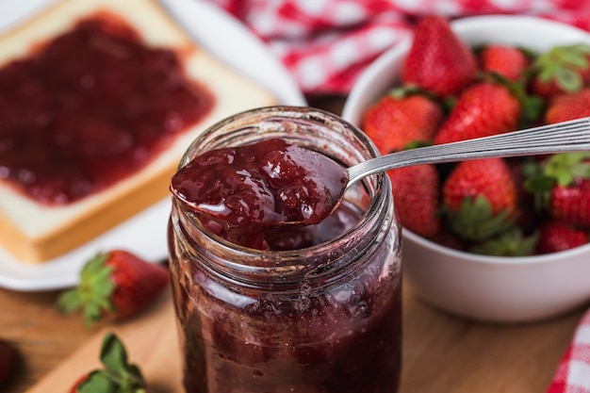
Q: Which one's further back, the green strawberry stem seen at (90, 291) or the jam on spoon seen at (261, 186)?
A: the green strawberry stem
Q: Compute the depth of the jar mouth in camera coordinates. Roughly is fine.
A: 0.39 m
Q: distance from camera to the red strawberry seen at (114, 286)? Roughly is fine.
A: 0.44 m
Q: Which is closest to the camera between pixel (445, 6) and pixel (222, 333)?
A: pixel (222, 333)
Q: In this picture, how far from the camera is pixel (483, 227)? Roughly is fine.
A: 0.42 m
